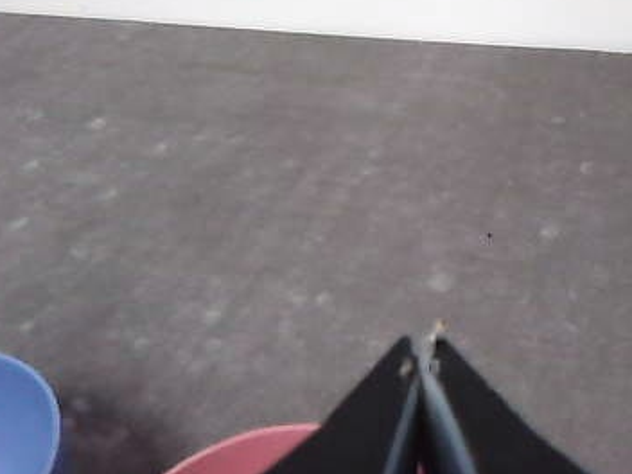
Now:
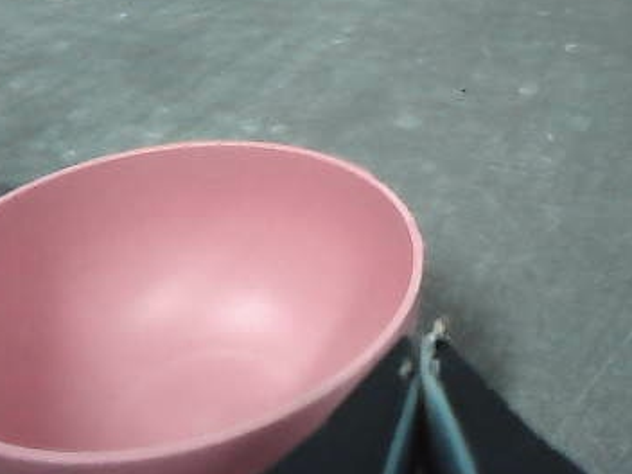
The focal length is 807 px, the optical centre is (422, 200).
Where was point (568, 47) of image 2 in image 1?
[584, 168]
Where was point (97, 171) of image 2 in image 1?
[192, 465]
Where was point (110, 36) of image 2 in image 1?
[155, 179]
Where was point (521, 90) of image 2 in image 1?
[543, 232]
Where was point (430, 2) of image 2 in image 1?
[449, 110]
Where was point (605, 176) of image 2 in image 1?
[626, 348]
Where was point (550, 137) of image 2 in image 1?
[573, 296]
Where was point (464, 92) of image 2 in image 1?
[490, 238]
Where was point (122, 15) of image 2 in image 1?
[162, 146]
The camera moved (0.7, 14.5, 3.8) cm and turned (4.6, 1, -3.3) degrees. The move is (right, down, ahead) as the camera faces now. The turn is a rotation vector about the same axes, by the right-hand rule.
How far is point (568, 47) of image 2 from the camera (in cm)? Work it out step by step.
Same point in image 1: (584, 168)
Lens distortion: small
With the camera's turn undone = (584, 168) rotated by (-4.6, -1, 3.3) degrees = (569, 242)
Shift in y = 242 - 47 = 195 px
Pixels from centre = 242 - 200 = 42 px
Depth = (focal length · move down - pixels from centre · move ahead) / shift = (807 · 14.5 - 42 · 3.8) / 195 = (11701.5 - 159.6) / 195 = 11541.9 / 195 = 59.2 cm
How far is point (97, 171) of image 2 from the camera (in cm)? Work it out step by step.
Same point in image 1: (192, 465)
Lens distortion: small
With the camera's turn undone = (192, 465) rotated by (-4.6, -1, 3.3) degrees = (152, 526)
Shift in y = 526 - 171 = 355 px
Pixels from centre = 526 - 200 = 326 px
Depth = (focal length · move down - pixels from centre · move ahead) / shift = (807 · 14.5 - 326 · 3.8) / 355 = (11701.5 - 1238.8) / 355 = 10462.7 / 355 = 29.5 cm
